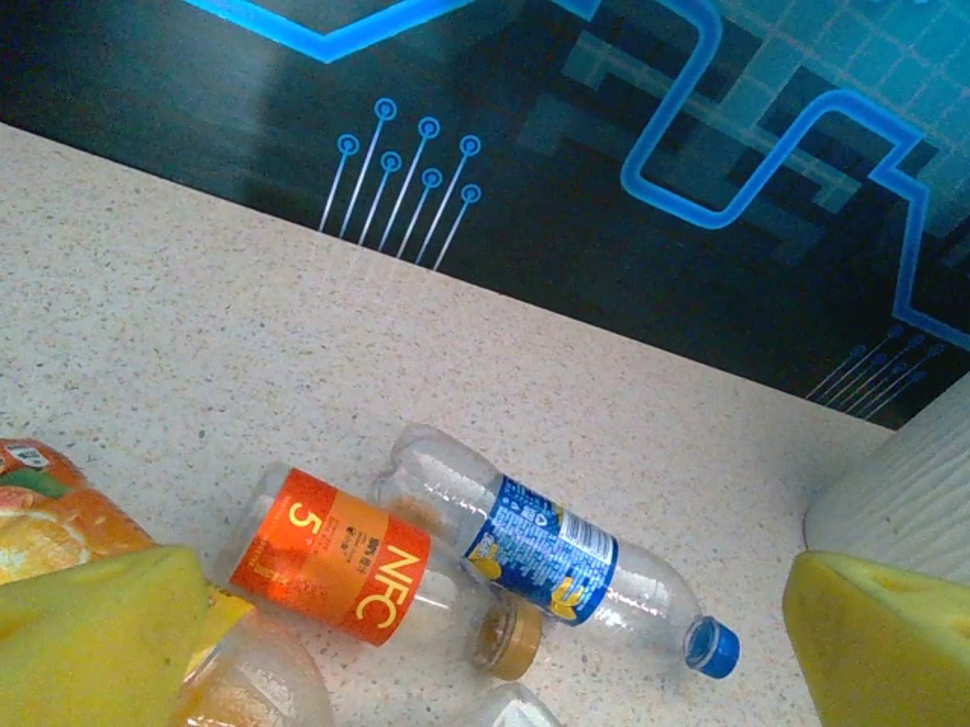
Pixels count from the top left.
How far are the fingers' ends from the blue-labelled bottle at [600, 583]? approx. 249 mm
